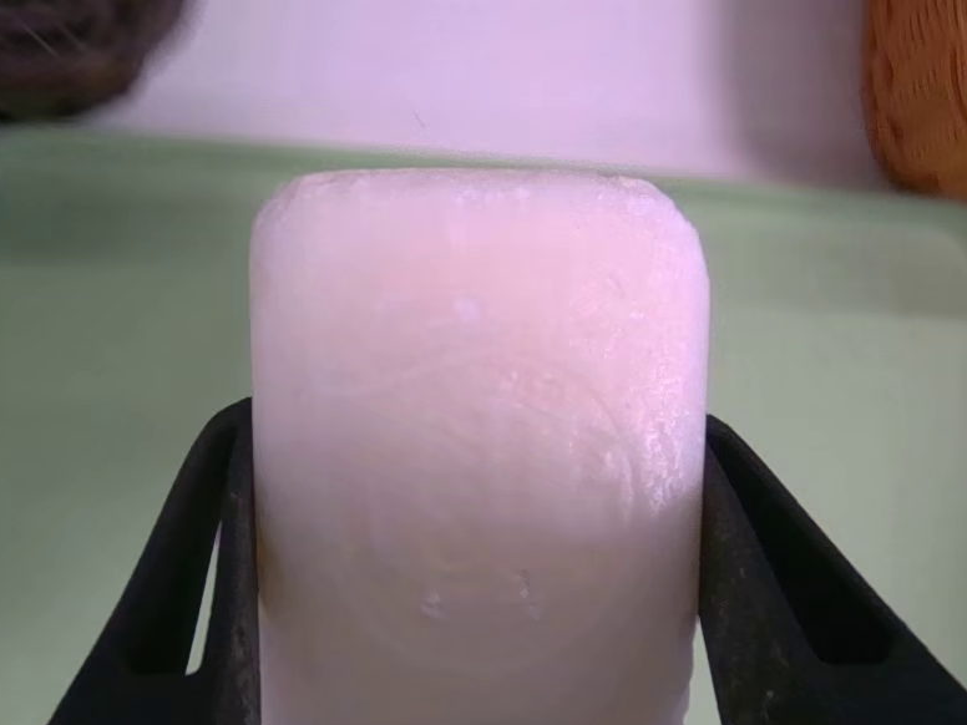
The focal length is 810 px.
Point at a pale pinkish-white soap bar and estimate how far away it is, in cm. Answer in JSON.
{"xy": [479, 487], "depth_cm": 10.9}
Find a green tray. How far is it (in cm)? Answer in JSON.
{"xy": [24, 375], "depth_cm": 25.7}
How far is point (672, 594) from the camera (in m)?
0.114
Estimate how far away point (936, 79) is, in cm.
25.9
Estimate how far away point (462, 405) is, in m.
0.108
